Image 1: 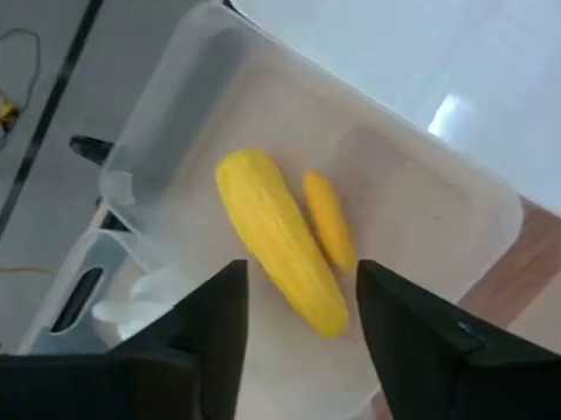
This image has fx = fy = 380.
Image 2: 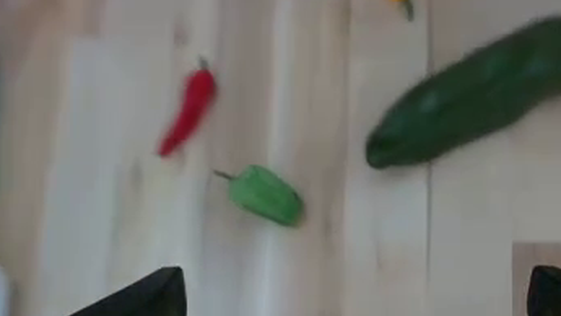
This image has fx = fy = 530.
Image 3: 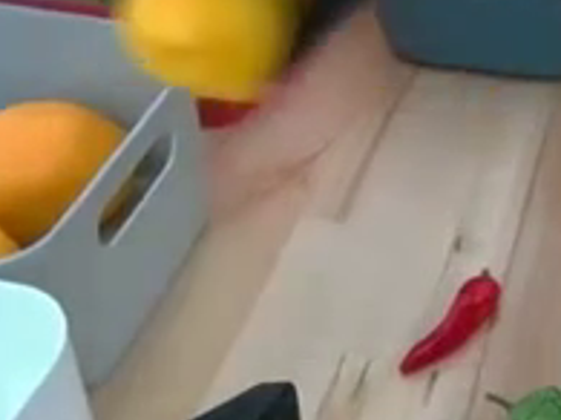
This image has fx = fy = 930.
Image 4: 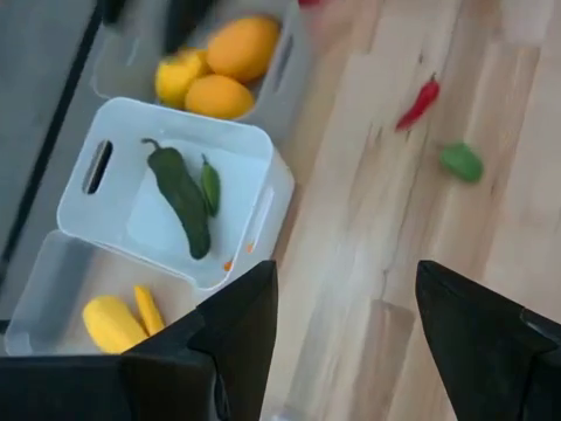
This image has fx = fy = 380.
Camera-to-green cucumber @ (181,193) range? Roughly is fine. roughly 383 mm
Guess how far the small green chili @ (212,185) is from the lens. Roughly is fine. roughly 397 mm
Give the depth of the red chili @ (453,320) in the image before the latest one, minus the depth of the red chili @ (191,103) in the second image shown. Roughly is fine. 59 mm
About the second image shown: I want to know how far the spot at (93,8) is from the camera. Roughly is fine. roughly 340 mm
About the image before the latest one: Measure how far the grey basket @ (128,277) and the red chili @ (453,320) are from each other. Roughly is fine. roughly 125 mm
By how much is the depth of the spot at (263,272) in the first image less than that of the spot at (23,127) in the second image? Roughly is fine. 77 mm
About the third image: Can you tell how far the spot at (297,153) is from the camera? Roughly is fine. roughly 465 mm
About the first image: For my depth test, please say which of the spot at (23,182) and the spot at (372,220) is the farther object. the spot at (23,182)
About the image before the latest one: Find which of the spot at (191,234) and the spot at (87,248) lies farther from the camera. the spot at (191,234)
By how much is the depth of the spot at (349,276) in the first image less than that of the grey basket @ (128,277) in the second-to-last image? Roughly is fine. 152 mm
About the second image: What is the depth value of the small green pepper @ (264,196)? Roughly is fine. roughly 271 mm
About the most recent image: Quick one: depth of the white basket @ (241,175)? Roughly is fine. roughly 400 mm
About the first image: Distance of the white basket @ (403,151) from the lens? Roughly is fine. roughly 217 mm
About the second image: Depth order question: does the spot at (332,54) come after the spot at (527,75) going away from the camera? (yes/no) yes
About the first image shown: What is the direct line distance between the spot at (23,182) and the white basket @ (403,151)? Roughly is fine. roughly 1944 mm
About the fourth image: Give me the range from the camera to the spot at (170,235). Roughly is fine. roughly 417 mm
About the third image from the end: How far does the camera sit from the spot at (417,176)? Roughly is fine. roughly 282 mm
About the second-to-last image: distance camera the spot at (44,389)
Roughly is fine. roughly 279 mm
